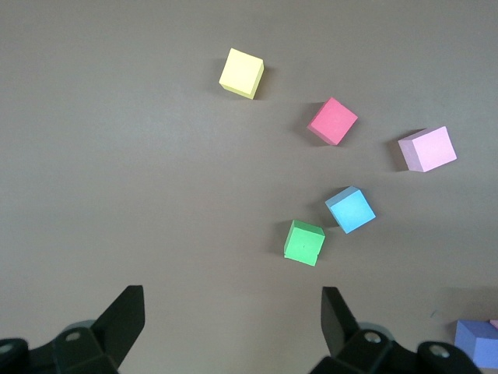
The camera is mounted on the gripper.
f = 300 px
Q1. With pixel rows counted downward from the top edge, which has the larger row number, the pink block near (332, 121) or the green cube near (305, 239)?
A1. The green cube.

Q2. For the pink block near (332, 121) to come late in a sideways sweep across the picture, which side should the sweep start on, right or left?
A2. Left.

Q3. After rotating the image 180 degrees, would the pink block near (332, 121) be shown higher than the light blue cube near (350, 208)?
A3. No.

Q4. Which side of the image has the pink block near (332, 121) in it, right or left?
A4. Right.

